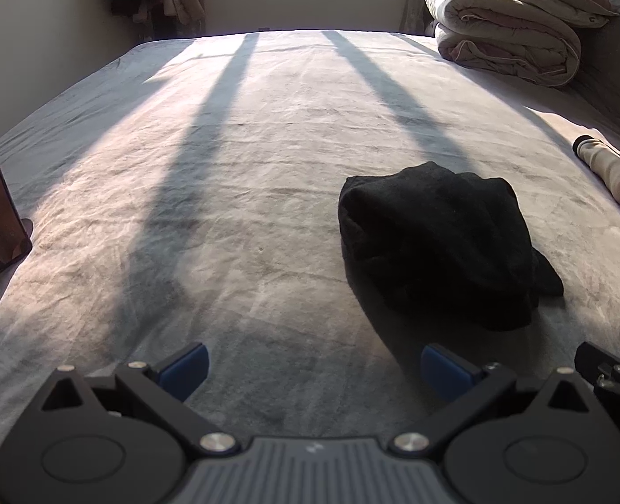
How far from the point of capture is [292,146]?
428 mm

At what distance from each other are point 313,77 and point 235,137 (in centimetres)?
32.9

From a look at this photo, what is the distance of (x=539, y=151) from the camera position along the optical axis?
0.442 m

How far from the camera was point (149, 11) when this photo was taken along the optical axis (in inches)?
69.32

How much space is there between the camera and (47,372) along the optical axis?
0.654 ft

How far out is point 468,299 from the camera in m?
0.185

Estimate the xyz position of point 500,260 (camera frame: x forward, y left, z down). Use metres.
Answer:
(0.184, -0.119, 0.004)

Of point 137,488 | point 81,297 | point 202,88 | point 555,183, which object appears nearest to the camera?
point 137,488

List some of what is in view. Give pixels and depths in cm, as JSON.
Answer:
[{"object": "grey bed", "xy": [230, 168], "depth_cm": 39.5}, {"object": "crumpled black garment", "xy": [438, 243], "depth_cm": 19.7}]

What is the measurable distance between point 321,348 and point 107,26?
2.685 metres

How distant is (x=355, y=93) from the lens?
1.930ft

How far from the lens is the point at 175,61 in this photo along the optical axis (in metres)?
0.979

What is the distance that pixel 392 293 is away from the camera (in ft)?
0.765

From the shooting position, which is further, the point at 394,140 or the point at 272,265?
the point at 394,140

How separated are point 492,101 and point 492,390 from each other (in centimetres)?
72.6

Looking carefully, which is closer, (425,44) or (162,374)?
(162,374)

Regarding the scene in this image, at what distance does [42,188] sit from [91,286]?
31.3 cm

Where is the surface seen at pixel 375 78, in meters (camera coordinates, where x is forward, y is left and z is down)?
(0.676, -0.148, -0.399)
